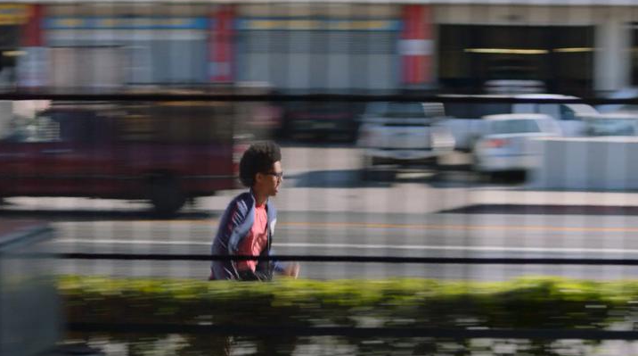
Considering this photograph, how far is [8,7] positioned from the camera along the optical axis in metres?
11.4

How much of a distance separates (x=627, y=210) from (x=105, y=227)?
2527 millimetres

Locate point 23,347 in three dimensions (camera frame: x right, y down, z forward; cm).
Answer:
(-118, 68, 851)

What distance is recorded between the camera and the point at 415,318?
10.3 m

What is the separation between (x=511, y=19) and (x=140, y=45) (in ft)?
7.55

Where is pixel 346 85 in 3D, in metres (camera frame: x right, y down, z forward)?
(0.13, -0.45, 10.21)

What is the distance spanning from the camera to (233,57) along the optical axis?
10.5m

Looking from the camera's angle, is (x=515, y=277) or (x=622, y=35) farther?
(x=622, y=35)

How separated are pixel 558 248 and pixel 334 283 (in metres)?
1.11

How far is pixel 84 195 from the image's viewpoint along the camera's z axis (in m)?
10.3

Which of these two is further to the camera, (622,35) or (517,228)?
(622,35)

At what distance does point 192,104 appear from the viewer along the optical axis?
403 inches

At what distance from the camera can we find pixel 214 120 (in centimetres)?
1022

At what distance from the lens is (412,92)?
10081 millimetres

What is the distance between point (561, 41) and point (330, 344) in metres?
2.22

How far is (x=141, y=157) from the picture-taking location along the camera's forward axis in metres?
10.3

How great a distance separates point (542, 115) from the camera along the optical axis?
32.5 ft

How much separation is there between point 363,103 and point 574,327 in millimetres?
1545

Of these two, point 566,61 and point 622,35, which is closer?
point 566,61

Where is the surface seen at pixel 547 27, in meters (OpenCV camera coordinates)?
(1.28, -0.84, 11.92)

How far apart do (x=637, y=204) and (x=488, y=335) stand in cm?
96
